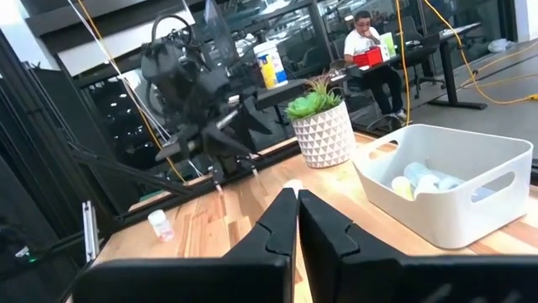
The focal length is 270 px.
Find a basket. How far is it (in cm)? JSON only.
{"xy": [486, 159], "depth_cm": 35.3}
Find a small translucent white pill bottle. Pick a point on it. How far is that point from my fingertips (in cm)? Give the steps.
Where the fingertips would meet: at (298, 199), depth ~ 10.9 cm
Small translucent white pill bottle: at (160, 222), depth ~ 57.2 cm
Ahead = object depth - fingertip depth = 57.2 - 10.9 = 46.3 cm
Right of the fingertips ~ -24.6 cm
Down from the fingertips ~ 12.9 cm
Distance = sqrt(ahead**2 + right**2 + down**2) = sqrt(46.3**2 + (-24.6)**2 + 12.9**2) = 54.0 cm
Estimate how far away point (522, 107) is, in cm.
260.5
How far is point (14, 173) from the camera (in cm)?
214.3
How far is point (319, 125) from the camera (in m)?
0.610
